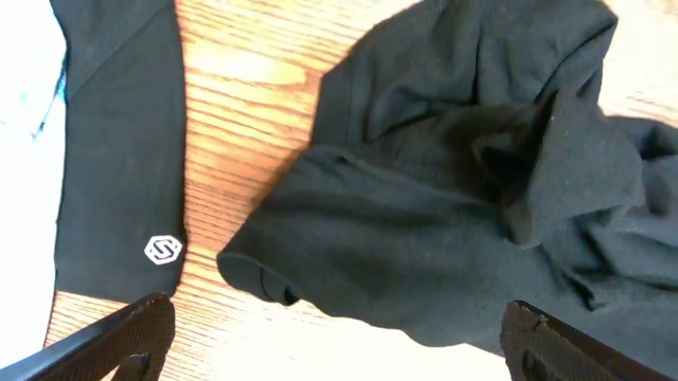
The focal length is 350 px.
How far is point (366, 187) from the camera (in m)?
0.202
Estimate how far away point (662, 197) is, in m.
0.188
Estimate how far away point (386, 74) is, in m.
0.196
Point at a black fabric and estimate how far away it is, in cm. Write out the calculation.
Pixel: (125, 102)
Edges: (65, 151), (184, 149)
Apparent span = sqrt((184 - 65)**2 + (151 - 149)**2) = 119 px
Physical span ~ 7.6 cm
Distance = focal length * physical span / apparent span = 350 * 7.6 / 119 = 22.4 cm
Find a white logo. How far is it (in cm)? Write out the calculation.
Pixel: (163, 248)
Edges: (149, 240), (176, 258)
Apparent span = sqrt((176 - 149)**2 + (258 - 240)**2) = 32 px
Physical span ~ 1.9 cm
Distance = focal length * physical span / apparent span = 350 * 1.9 / 32 = 20.8 cm
